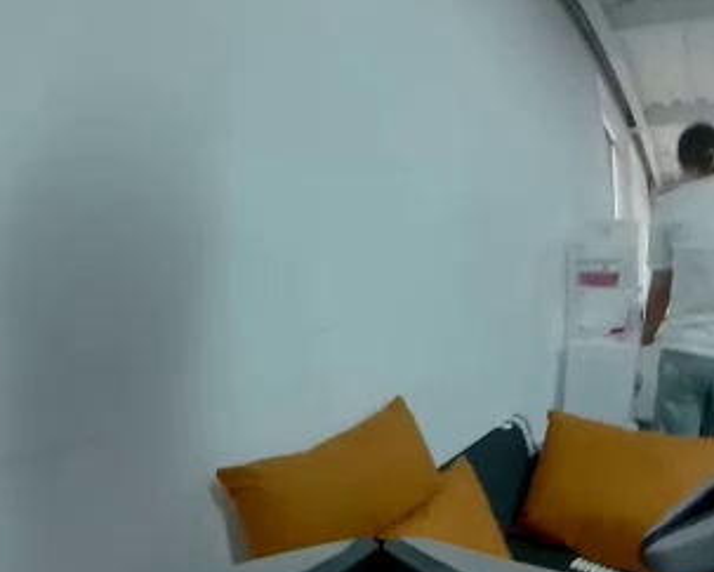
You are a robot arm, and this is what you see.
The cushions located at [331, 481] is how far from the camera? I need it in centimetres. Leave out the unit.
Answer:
43
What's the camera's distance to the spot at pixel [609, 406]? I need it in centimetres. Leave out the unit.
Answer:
119
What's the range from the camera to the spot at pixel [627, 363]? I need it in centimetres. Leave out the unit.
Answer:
114
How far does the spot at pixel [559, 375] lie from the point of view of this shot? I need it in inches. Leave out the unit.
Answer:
54
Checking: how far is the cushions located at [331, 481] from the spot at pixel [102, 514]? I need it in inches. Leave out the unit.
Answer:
12
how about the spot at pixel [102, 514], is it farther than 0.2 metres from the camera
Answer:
yes
